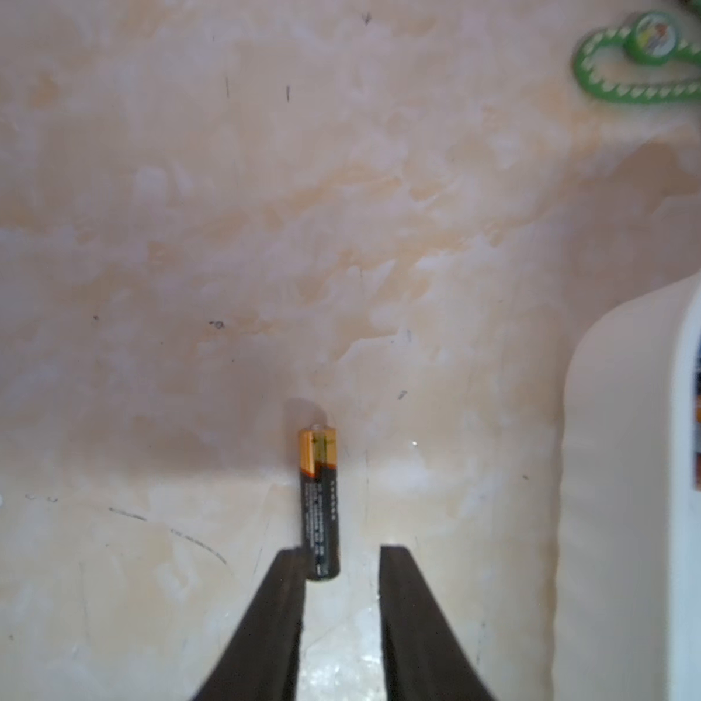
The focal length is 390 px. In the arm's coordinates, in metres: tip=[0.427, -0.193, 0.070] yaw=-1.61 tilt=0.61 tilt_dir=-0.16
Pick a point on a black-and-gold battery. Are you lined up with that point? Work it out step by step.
Black-and-gold battery: pixel (319, 436)
Going straight down, the gripper lands at: (327, 517)
Gap right in the image ≈ -0.002 m
Gap up in the image ≈ 0.027 m
Image right, in the arm's axes = (cos(yaw), sin(yaw)) = (cos(-1.61), sin(-1.61)) = (-0.039, -0.999)
Image up, in the arm's axes = (-sin(yaw), cos(yaw)) = (0.999, -0.039)
Move = gap right × image right + gap up × image up = -0.002 × (-0.039, -0.999) + 0.027 × (0.999, -0.039) = (0.027, 0.001) m
New position = tip + move = (0.427, -0.193) + (0.027, 0.001) = (0.454, -0.192) m
Length of the move = √(0.027² + 0.001²) = 0.027 m
Lined up (within 0.02 m)? 0.027 ≥ 0.02, so no
